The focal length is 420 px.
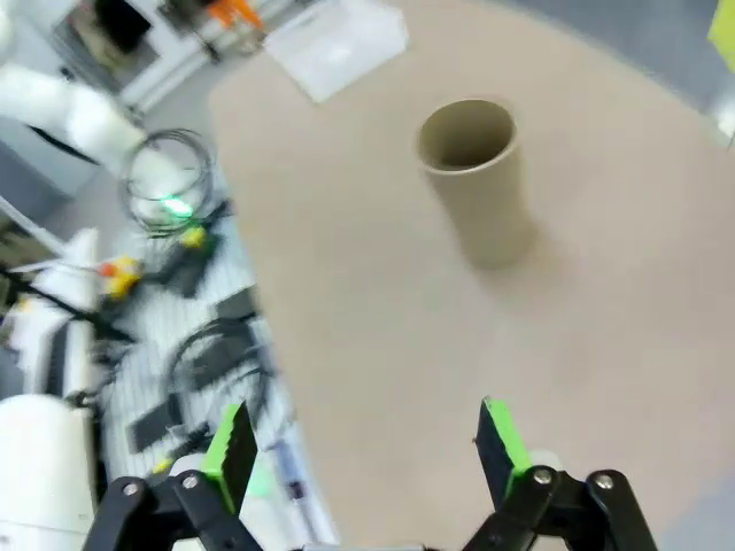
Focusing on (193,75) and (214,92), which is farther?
(193,75)

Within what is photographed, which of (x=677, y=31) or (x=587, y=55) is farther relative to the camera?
(x=677, y=31)

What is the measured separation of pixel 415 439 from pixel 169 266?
698 millimetres

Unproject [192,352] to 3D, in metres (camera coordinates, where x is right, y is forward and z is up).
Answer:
(-0.320, 0.709, -0.111)

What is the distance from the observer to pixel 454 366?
1.268 feet

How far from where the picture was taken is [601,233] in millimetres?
382

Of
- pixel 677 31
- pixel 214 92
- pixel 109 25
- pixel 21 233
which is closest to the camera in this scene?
pixel 21 233

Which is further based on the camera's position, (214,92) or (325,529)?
(214,92)

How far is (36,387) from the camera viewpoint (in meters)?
0.823

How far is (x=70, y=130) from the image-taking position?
24.98 inches

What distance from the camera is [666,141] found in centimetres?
38.8

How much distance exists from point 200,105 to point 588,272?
3318 millimetres

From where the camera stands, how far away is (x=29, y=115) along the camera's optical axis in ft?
1.890

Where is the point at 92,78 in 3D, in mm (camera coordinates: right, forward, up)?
(-2558, 2908, 1976)

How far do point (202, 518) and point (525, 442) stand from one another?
0.311 metres

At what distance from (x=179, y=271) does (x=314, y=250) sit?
0.466 metres

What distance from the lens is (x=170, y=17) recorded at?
2923 mm

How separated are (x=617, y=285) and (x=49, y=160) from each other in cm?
468.2

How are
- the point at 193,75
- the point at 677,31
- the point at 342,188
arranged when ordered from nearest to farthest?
the point at 342,188 → the point at 677,31 → the point at 193,75

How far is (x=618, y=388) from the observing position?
1.035ft

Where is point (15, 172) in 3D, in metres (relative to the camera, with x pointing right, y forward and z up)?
(-3.708, 3.123, 1.251)

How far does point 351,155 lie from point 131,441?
2.153 ft

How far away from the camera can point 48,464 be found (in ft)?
1.876
